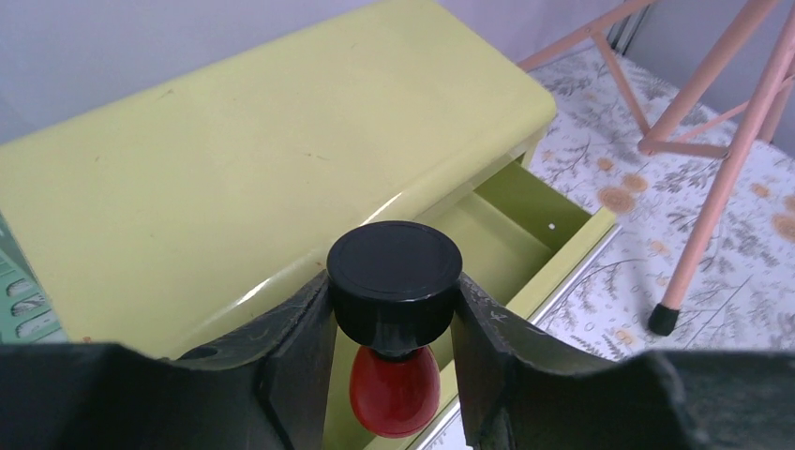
<question>what sideways move puts the gripper in line with the drawer chest located at <262, 159>, in cm?</question>
<answer>left 6.6 centimetres</answer>
<question>Tell me the along-axis distance from the gripper's tips to the drawer chest located at <262, 159>. (in cm)</question>
<answer>7.4 centimetres</answer>
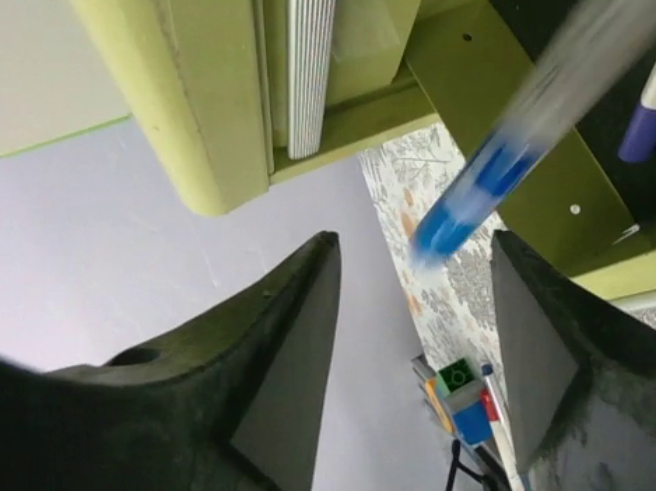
<question>what sideways move puts the gripper in line with the blurred blue-capped marker located at <576, 93>, in cm?</question>
<answer>right 3.8 centimetres</answer>
<question>Tell me the along-axis distance from the gripper's tips to the blurred blue-capped marker located at <576, 93>. (in cm)</question>
<answer>2.2 centimetres</answer>
